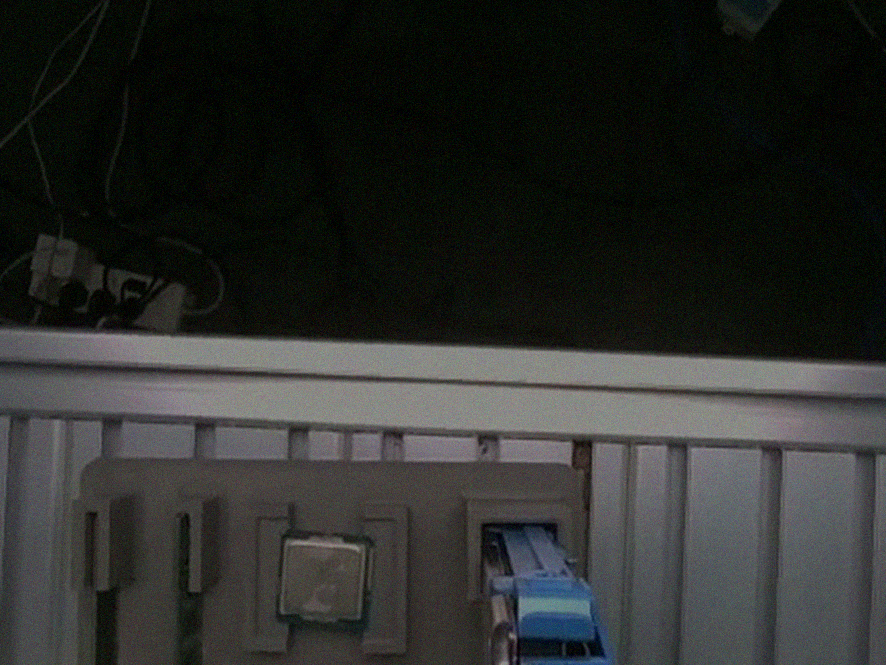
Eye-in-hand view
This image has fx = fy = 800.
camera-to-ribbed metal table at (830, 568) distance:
334 millimeters.
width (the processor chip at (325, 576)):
36 millimeters.
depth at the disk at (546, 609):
184 millimeters.
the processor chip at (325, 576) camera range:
315 millimeters.
